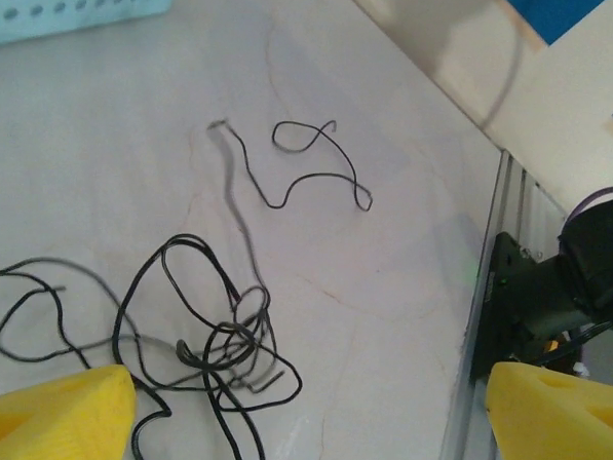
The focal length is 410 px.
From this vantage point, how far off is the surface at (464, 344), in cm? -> Roughly 32.6 cm.
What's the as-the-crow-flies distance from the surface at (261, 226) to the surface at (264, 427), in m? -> approx 0.122 m
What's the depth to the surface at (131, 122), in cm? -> It's 25.2 cm away.
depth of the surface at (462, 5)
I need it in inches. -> Looks like 21.1 in.
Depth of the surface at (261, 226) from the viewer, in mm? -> It's 269 mm away.
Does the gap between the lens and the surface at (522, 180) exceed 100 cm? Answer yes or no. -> no
